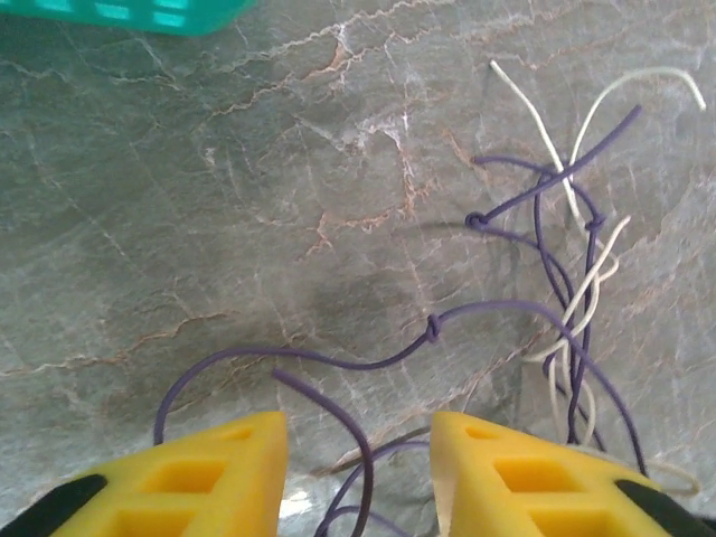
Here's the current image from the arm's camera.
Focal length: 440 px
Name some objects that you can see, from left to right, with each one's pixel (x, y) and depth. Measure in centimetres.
purple cord: [285, 378]; 12.4 cm
purple cord: [331, 514]; 13.1 cm
purple cord: [380, 520]; 13.8 cm
purple cord: [488, 229]; 15.3 cm
white cord: [694, 488]; 20.0 cm

